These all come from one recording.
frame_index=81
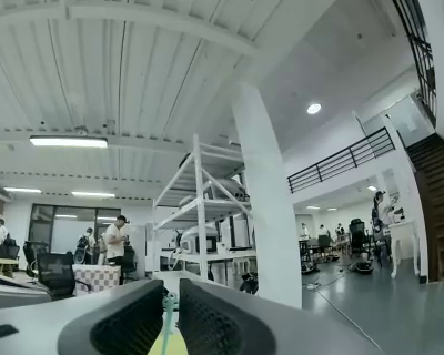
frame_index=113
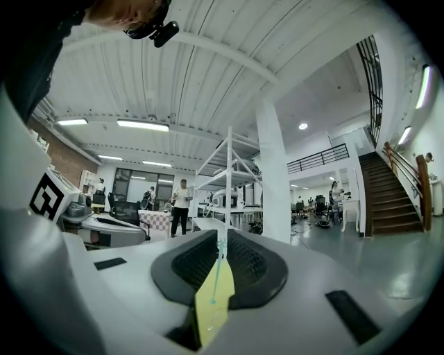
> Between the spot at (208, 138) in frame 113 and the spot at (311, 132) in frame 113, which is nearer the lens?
the spot at (208, 138) in frame 113
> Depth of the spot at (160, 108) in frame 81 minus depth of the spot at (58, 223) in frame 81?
-1.30 m
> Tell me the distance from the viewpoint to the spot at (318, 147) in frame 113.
4.57 m
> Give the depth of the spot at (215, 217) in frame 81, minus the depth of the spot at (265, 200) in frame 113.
0.79 m
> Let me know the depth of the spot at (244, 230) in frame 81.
6.89 m
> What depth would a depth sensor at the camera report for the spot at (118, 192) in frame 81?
4.00 m
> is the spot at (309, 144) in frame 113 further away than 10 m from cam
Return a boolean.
false
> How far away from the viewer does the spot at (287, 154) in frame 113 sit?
6.27 m
